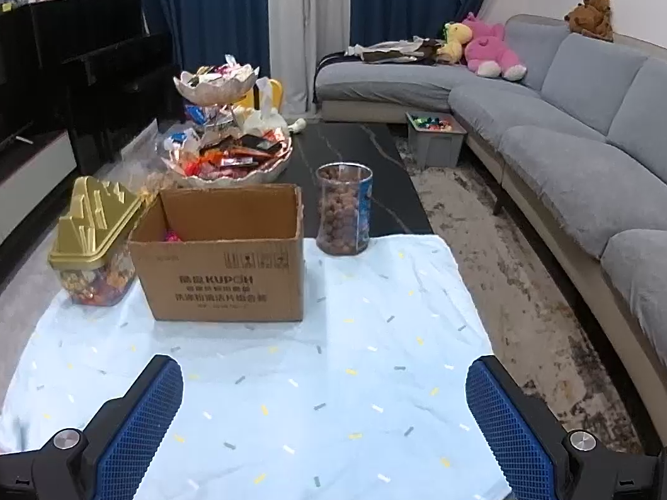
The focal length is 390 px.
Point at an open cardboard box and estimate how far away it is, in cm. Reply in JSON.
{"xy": [222, 255], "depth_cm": 48.1}
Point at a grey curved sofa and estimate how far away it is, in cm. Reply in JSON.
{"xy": [634, 167], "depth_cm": 108.1}
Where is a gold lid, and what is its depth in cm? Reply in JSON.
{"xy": [96, 255], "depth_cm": 52.9}
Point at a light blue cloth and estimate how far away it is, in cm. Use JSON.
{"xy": [269, 412], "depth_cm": 43.6}
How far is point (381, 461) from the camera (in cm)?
38.0
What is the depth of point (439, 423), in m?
0.415
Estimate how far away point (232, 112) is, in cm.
112.5
